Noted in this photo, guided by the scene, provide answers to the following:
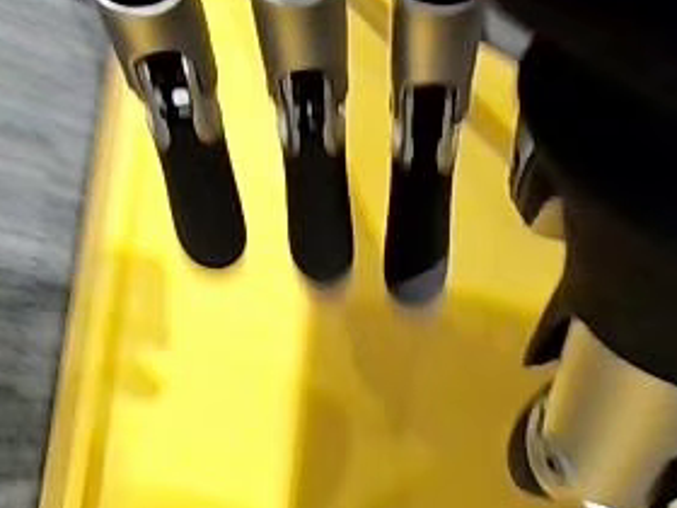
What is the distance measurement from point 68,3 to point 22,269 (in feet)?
0.77

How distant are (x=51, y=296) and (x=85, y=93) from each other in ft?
0.58

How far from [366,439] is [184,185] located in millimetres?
334

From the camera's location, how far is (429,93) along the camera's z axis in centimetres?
14.4

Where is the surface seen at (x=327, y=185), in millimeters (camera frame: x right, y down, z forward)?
(-2, -15, 164)

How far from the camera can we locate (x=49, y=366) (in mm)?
572

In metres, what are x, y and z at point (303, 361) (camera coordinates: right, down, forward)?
(-0.022, 0.068, 0.457)

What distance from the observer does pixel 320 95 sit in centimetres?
15.0

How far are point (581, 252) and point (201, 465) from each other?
1.238 feet

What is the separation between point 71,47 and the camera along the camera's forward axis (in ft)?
2.14

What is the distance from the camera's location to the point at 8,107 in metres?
0.61

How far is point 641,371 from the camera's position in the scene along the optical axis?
0.10 m

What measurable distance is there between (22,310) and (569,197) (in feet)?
1.86

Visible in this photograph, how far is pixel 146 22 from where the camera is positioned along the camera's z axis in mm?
120

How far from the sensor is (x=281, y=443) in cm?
44.0

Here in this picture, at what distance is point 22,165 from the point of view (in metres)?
0.60

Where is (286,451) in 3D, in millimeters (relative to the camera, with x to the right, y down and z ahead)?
(-32, 120, 439)

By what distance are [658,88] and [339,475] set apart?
41.6 cm
